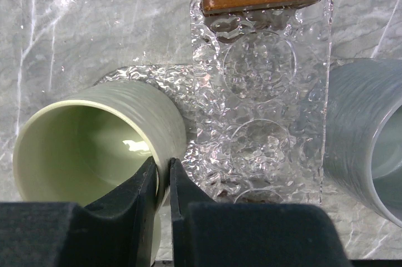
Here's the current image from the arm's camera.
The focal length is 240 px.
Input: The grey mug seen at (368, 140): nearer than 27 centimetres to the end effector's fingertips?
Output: Yes
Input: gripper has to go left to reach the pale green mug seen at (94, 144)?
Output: Yes
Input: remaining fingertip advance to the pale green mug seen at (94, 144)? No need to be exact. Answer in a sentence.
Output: The axial distance from the jaws to the pale green mug seen at (94, 144) is 4 centimetres.
